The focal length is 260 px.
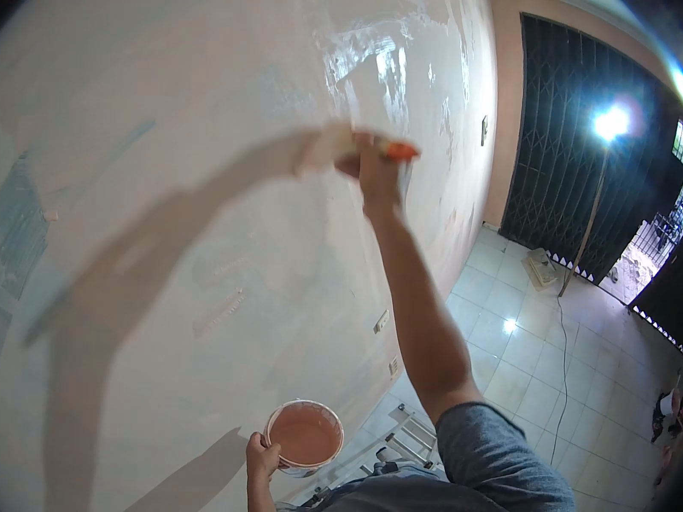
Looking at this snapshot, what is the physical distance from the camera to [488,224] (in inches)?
113.14

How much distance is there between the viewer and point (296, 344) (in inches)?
23.71

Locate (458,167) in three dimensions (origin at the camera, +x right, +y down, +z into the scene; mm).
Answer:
(593, -448, 1187)

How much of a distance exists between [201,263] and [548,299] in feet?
9.650

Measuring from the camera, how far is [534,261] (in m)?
2.363

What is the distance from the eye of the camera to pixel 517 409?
5.459 ft

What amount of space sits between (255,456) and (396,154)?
1.902ft

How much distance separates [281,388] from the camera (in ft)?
2.033

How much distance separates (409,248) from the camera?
30.4cm

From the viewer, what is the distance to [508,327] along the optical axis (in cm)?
224.2

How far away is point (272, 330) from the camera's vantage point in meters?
0.509

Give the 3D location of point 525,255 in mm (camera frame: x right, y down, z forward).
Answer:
(2122, -41, 2495)

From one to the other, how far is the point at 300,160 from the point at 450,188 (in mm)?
1014

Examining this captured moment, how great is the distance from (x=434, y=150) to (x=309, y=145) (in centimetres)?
63.7

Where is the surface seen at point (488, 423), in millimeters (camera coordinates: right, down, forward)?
(159, 170, 203)

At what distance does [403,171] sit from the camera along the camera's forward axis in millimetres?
302
